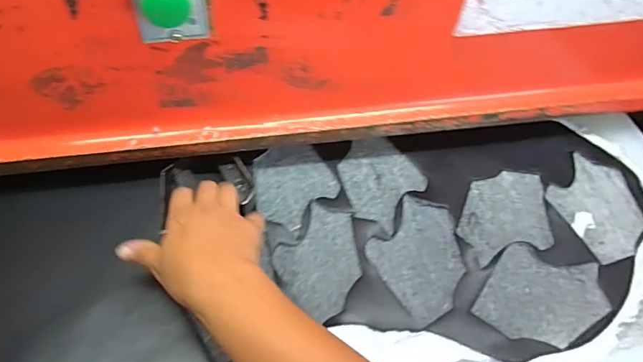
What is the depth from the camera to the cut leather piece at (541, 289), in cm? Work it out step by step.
Opposite edges: (486, 281), (608, 314)
Actual size parallel to the image plane ≈ 12.9 cm
Size in the image = √((608 - 486)² + (314 - 281)²) = 126 px
Focal length ≈ 450 px
Distance = focal length × actual size / size in the image = 450 × 12.9 / 126 = 46.1 cm
